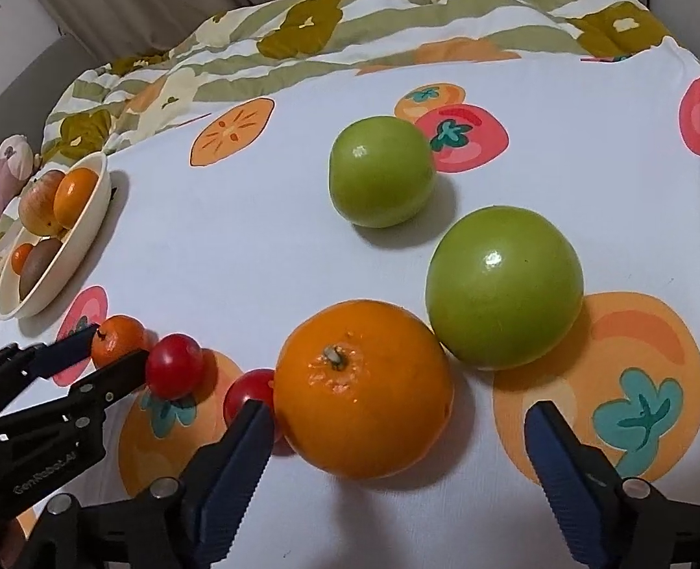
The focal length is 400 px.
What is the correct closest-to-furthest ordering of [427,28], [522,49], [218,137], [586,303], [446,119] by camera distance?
[586,303], [446,119], [218,137], [522,49], [427,28]

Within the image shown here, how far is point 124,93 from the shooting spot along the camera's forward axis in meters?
1.07

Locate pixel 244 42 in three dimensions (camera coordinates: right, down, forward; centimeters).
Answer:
(-29.6, -63.7, 88.9)

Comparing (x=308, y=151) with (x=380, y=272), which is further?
(x=308, y=151)

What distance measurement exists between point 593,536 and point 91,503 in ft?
0.83

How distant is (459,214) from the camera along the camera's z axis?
186mm

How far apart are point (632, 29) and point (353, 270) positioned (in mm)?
675

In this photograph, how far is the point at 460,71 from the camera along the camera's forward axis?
25.2 cm

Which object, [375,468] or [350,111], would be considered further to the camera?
[350,111]

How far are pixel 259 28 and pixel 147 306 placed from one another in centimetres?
102.9

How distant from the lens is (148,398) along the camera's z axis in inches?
7.79

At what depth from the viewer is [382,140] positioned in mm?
161

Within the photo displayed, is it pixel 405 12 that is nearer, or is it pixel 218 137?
pixel 218 137

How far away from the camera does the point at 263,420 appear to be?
10.5 centimetres

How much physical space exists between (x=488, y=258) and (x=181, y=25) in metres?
1.70

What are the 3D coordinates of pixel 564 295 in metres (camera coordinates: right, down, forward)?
(0.065, 0.003, 0.109)

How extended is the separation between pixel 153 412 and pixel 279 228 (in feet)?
0.41

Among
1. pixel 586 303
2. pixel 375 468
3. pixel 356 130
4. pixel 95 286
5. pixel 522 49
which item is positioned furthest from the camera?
pixel 522 49

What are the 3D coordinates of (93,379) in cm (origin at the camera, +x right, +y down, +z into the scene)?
(-12.8, 4.4, 16.3)

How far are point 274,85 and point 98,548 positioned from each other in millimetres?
823

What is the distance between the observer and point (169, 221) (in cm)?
27.5

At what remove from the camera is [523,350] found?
0.376 feet

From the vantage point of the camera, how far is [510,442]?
12.7 cm
